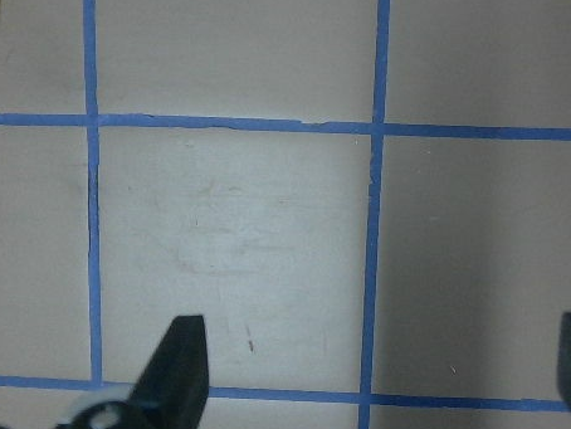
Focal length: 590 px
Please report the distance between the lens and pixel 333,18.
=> around 46.4 cm
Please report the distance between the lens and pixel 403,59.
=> around 46.4 cm
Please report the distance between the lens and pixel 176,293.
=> around 52.6 cm
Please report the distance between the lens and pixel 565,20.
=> around 44.3 cm
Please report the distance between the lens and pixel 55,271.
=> around 53.5 cm
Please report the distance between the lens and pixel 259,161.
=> around 49.5 cm
